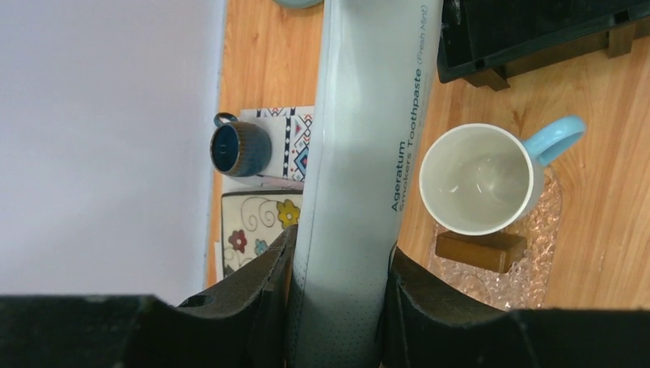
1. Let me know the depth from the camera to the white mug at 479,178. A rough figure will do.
0.33 meters
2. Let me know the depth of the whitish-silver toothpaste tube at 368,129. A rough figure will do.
0.08 meters
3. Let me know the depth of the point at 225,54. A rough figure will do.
0.63 meters
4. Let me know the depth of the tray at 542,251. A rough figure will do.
0.31 meters
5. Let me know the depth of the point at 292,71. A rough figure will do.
0.52 meters
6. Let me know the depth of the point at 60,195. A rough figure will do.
0.51 meters
